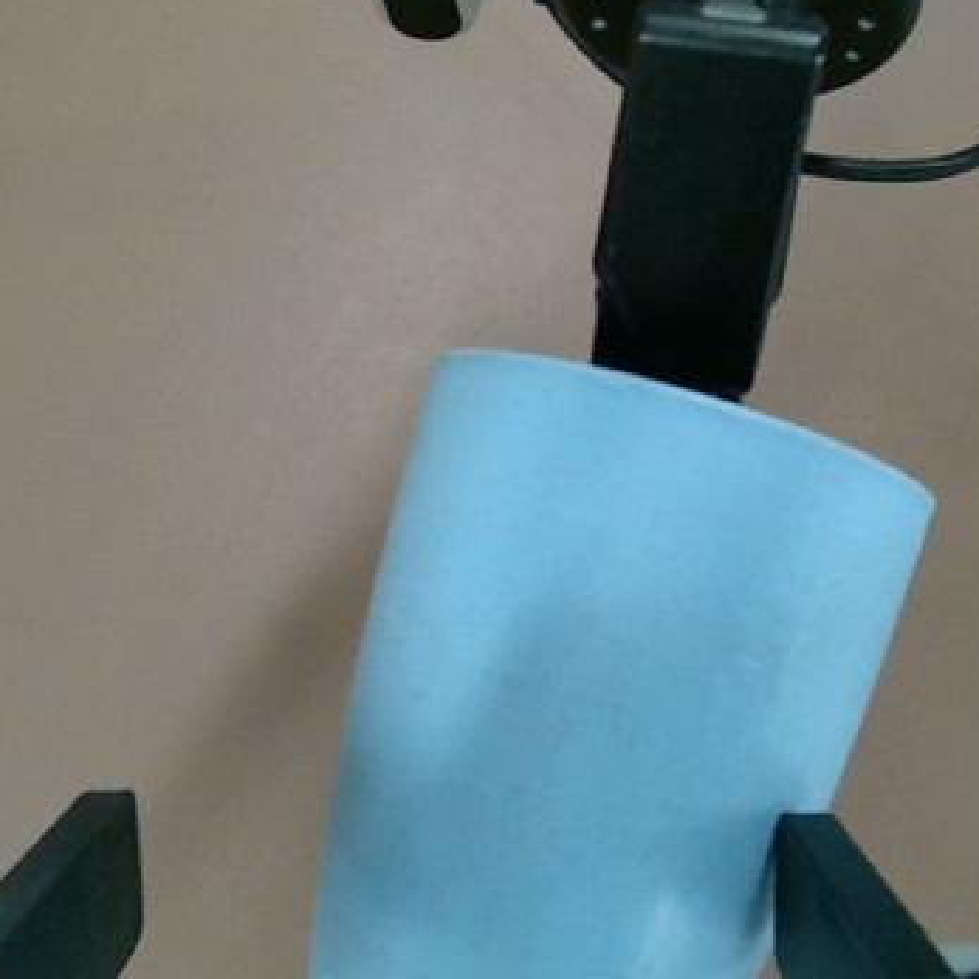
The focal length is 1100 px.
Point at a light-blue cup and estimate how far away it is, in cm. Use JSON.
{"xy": [641, 585], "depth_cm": 14.1}
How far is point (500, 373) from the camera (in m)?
0.152
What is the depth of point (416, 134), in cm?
72.2
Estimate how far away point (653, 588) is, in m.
0.141
